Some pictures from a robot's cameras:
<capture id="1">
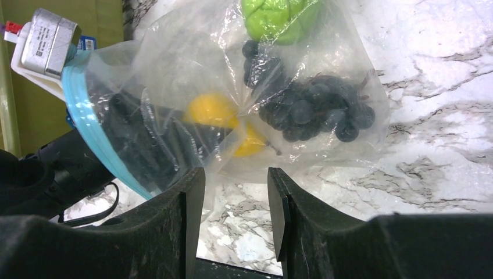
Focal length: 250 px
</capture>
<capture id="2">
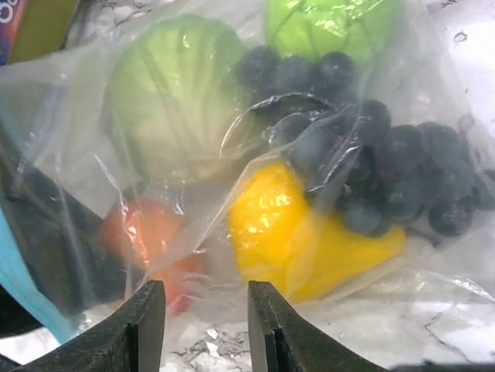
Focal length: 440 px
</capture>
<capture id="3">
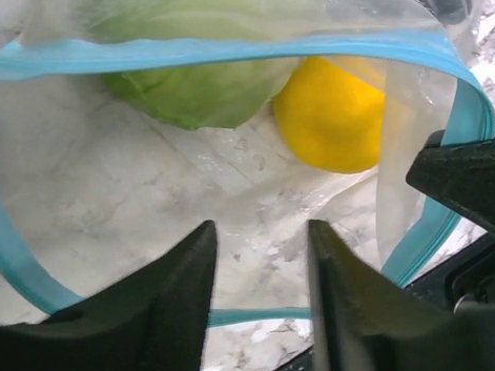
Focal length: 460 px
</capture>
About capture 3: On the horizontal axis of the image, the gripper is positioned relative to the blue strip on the left.
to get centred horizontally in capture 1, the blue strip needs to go right.
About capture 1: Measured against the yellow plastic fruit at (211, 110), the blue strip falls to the left in the image.
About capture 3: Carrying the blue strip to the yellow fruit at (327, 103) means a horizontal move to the left in the frame.
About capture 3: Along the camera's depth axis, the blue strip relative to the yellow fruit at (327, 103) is closer.
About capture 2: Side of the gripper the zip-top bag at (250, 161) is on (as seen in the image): right
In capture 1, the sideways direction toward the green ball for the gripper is right.
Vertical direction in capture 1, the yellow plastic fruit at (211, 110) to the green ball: up.
